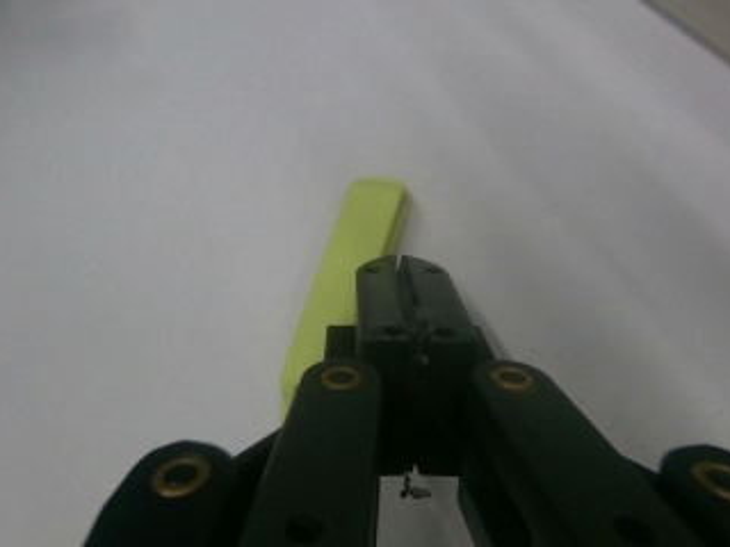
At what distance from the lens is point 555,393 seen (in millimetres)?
67

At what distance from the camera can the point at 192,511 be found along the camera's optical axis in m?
0.049

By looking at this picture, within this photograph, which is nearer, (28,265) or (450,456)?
(450,456)

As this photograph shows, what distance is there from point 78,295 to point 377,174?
82mm

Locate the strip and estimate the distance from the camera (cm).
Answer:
(350, 263), 9.9 cm

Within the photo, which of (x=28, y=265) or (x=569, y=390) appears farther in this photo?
(x=28, y=265)

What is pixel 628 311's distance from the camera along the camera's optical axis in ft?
0.360

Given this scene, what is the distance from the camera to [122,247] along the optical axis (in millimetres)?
128

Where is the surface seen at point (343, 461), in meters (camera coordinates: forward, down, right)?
(0.053, 0.020, -0.002)

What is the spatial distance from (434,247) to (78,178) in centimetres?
10.2

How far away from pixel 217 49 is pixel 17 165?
70 millimetres

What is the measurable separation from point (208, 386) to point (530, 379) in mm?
72

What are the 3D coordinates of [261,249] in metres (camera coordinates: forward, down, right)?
(0.124, -0.006, -0.026)

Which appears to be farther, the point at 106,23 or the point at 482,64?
the point at 106,23

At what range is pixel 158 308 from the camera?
12.0 cm

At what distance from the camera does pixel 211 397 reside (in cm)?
11.0

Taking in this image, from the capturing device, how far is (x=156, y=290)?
0.122 meters

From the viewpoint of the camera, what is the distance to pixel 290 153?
13.5 centimetres
